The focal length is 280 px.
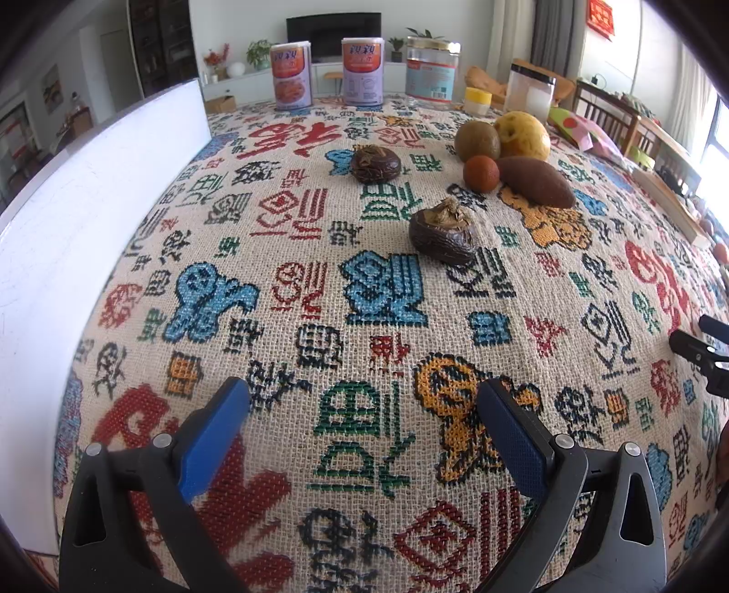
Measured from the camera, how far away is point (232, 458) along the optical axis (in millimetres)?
94

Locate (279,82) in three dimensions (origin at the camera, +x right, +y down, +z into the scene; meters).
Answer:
(-0.127, -0.340, 0.326)

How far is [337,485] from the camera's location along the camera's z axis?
0.090 meters

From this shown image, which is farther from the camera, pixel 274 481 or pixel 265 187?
pixel 265 187

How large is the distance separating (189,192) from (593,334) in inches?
13.36

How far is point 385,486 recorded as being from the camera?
0.292 feet

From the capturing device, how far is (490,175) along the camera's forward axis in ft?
0.615

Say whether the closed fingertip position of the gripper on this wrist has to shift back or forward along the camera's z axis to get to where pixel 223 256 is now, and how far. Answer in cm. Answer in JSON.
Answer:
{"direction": "forward", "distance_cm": 3.1}

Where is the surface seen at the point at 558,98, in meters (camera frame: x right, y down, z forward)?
(1.469, -1.507, 1.272)

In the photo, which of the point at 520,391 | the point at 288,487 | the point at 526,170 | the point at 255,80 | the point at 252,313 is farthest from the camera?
the point at 255,80

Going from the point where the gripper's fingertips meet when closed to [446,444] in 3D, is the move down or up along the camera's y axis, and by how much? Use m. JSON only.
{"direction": "down", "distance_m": 0.022}

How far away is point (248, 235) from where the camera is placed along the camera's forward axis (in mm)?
172

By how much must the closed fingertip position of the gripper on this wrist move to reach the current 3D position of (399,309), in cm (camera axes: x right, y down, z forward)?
(1.9, -3.1, 0.7)

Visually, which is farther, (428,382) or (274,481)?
(428,382)

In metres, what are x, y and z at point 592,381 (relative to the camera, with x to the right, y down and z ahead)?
(0.122, 0.042, 0.107)

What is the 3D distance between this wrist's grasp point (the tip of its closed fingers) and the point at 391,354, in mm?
20

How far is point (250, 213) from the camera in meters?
0.188

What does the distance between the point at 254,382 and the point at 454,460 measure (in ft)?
0.296

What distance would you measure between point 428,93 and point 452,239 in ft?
1.191

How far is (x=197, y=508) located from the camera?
0.255ft

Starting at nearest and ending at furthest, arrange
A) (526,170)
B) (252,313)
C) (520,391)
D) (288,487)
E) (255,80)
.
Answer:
(288,487) → (520,391) → (252,313) → (526,170) → (255,80)

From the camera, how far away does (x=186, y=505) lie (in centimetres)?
4.1

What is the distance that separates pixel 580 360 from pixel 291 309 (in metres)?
0.157

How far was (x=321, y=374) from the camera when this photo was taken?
0.118m

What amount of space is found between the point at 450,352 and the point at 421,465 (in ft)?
0.171

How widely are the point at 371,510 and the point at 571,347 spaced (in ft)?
0.421

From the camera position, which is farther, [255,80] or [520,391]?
[255,80]
